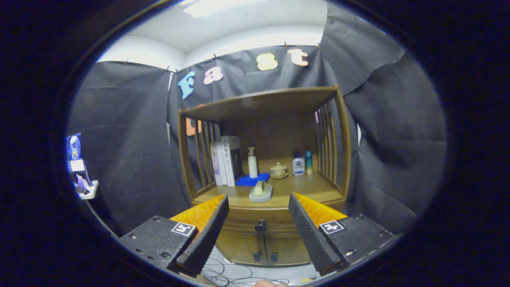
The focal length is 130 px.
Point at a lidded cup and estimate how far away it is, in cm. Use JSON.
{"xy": [279, 171], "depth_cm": 61.8}
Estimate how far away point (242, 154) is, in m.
0.732
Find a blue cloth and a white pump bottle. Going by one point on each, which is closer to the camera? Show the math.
Blue cloth: pixel (251, 181), depth: about 59.0 cm
White pump bottle: pixel (252, 162), depth: about 66.9 cm
Comparison: 59.0 < 66.9
Closer to the camera: blue cloth
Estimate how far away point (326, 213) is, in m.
0.085
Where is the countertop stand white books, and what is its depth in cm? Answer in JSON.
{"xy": [226, 160], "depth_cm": 58.1}
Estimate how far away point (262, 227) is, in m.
0.300
